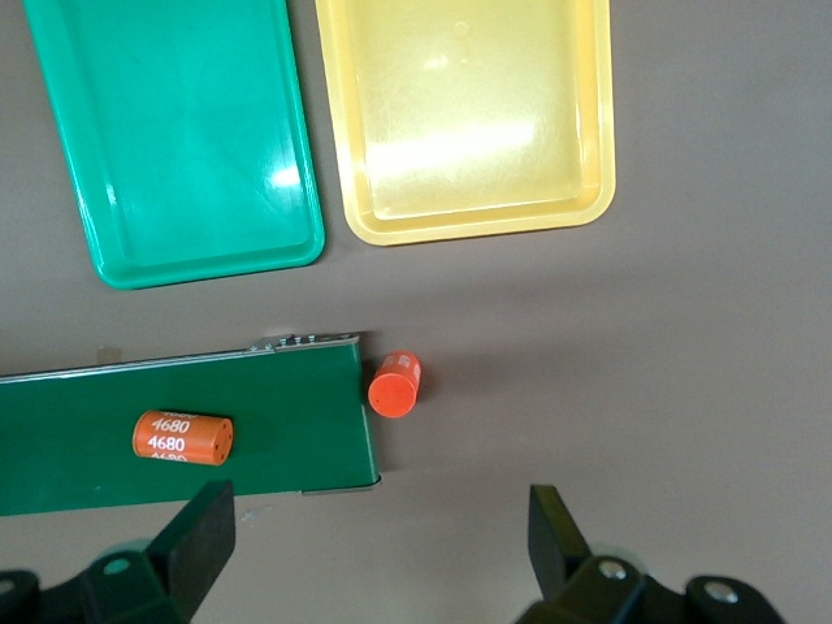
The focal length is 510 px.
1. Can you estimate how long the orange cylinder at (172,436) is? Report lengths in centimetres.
~9.6 cm.
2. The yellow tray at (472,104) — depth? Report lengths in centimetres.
~50.0 cm.
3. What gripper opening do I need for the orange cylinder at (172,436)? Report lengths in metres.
~0.045 m.
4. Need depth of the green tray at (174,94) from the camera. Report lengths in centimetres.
~51.5 cm.
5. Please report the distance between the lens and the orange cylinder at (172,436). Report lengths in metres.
~0.490 m.
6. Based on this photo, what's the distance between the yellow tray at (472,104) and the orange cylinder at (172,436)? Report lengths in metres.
~0.442 m.
